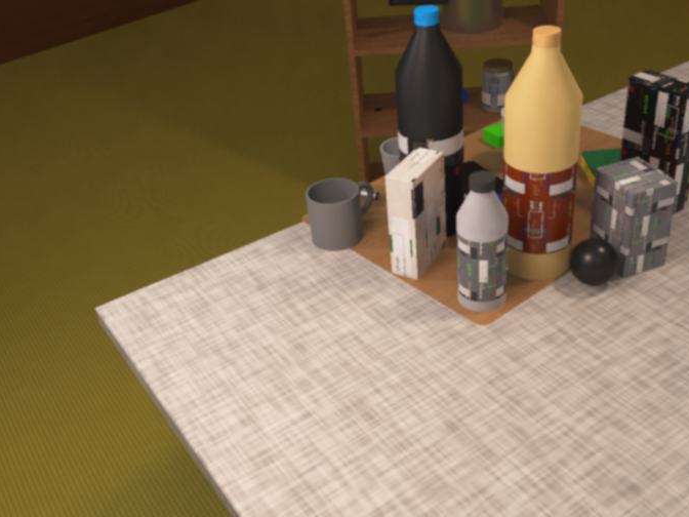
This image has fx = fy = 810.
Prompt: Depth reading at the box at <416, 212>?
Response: ~100.7 cm.

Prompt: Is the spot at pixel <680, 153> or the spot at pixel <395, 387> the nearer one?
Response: The spot at pixel <395, 387>.

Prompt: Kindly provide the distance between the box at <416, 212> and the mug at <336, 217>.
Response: ~14.0 cm.

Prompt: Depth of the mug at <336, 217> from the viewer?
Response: ~110.3 cm.

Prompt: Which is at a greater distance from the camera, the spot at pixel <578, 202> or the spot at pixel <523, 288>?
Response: The spot at pixel <578, 202>.

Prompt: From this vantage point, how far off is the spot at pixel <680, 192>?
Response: ~111.5 cm.

